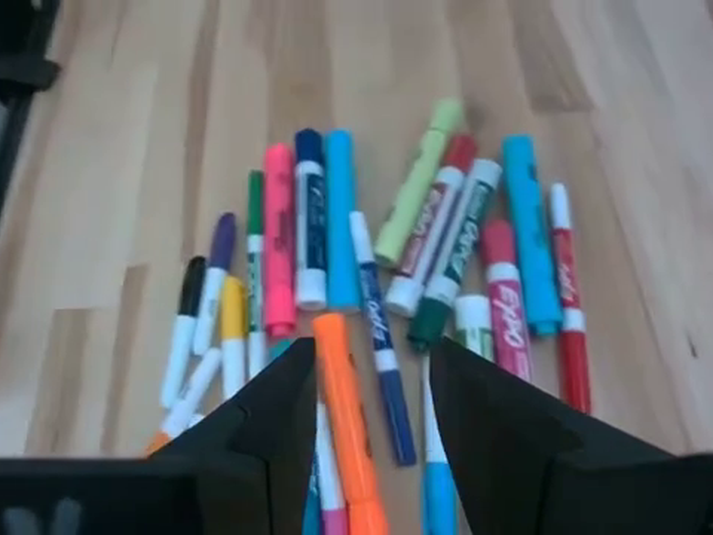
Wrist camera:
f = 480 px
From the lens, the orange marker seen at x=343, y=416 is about 23.7 centimeters away.
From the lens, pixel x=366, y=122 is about 32.7 centimeters away.
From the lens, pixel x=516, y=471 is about 6.9 centimeters away.
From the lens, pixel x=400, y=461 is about 23.5 centimeters away.
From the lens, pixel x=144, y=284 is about 28.8 centimeters away.
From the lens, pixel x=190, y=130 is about 33.4 centimeters away.
